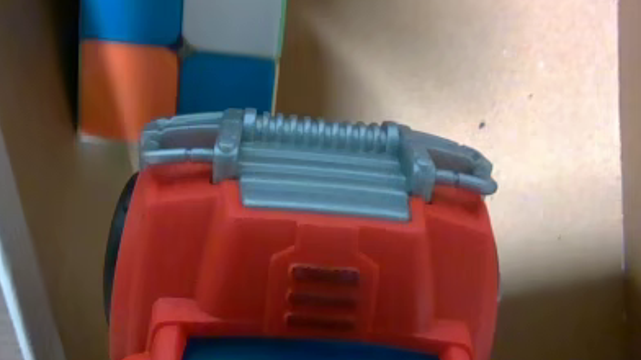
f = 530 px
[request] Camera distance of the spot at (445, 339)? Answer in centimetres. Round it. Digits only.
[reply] 8
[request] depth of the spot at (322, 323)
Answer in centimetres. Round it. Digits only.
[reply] 8
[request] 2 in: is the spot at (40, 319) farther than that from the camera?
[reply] Yes.
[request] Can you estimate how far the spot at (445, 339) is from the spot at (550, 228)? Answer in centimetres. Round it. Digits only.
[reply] 15
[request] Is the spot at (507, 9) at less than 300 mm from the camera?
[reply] Yes.
